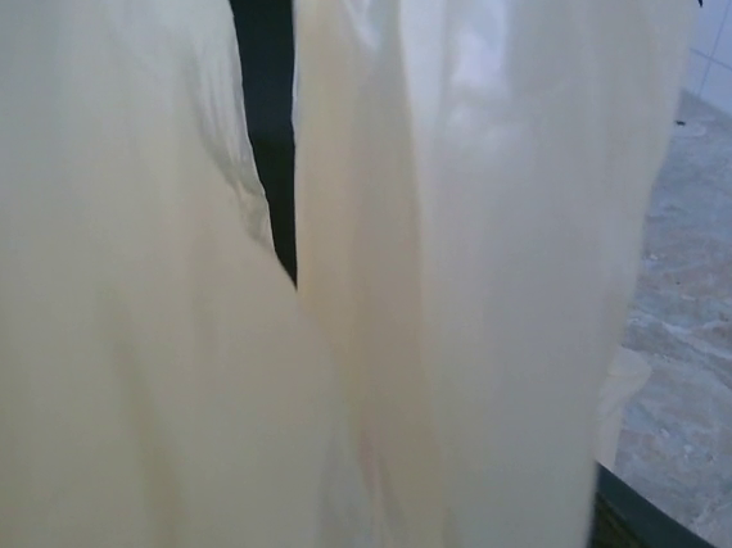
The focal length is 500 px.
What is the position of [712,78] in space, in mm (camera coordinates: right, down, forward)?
(463, -261, 660)

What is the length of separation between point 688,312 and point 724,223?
5.23 inches

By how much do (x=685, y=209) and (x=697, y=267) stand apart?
0.087 m

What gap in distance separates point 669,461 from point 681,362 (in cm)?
8.6

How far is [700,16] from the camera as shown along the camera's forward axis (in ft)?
2.137

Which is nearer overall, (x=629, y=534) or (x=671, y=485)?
(x=629, y=534)

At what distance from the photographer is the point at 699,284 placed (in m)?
0.440

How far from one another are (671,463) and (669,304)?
0.148 m

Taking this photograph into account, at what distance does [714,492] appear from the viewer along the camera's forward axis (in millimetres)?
321

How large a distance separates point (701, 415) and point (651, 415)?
3.3cm

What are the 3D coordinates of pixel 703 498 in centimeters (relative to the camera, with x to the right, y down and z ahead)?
(21.3, 14.2, 31.9)

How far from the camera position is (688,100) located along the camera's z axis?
66.1cm

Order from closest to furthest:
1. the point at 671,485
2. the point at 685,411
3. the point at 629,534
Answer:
the point at 629,534
the point at 671,485
the point at 685,411

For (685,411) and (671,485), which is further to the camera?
(685,411)

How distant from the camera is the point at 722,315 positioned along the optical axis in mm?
413

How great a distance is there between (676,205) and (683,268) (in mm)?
97

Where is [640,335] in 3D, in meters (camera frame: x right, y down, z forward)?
(0.226, 0.051, 0.413)

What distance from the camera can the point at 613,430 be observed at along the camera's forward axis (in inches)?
13.72

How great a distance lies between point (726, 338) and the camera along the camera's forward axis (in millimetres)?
398

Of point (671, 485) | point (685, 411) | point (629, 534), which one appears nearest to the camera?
point (629, 534)

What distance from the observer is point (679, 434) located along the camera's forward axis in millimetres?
350

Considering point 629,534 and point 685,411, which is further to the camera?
point 685,411

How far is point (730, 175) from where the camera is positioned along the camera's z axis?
53.9 cm
